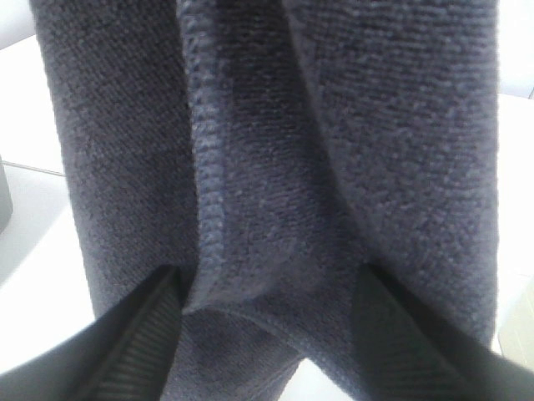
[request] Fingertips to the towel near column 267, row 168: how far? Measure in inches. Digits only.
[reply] 1.5
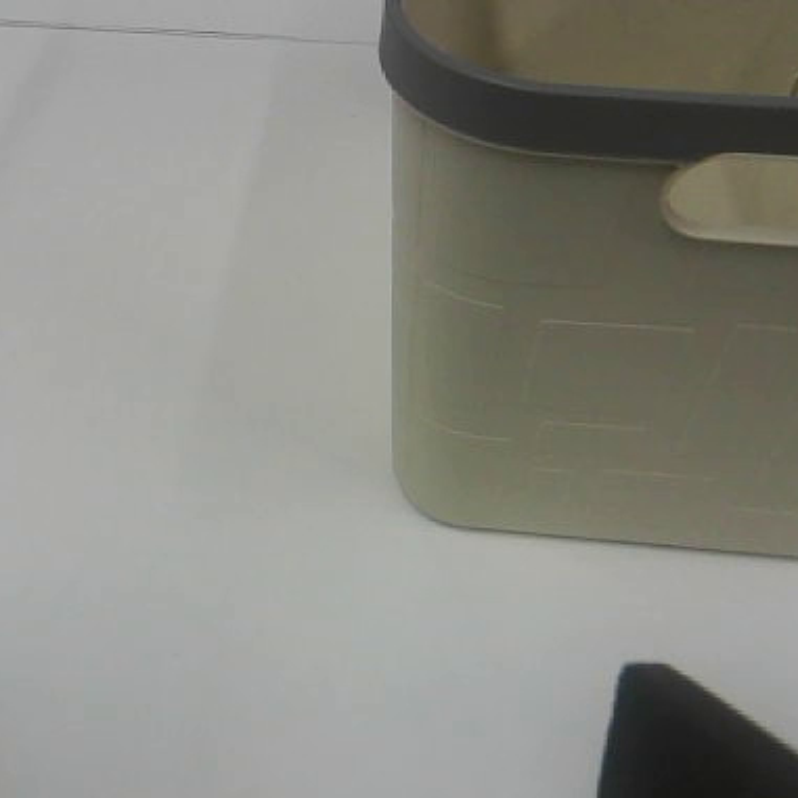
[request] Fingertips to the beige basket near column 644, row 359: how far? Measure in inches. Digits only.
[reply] 10.1
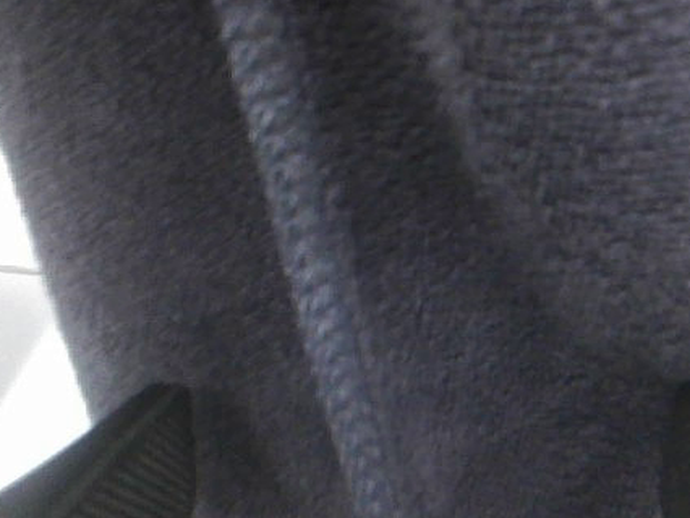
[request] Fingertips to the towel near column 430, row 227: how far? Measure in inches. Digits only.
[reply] 1.3
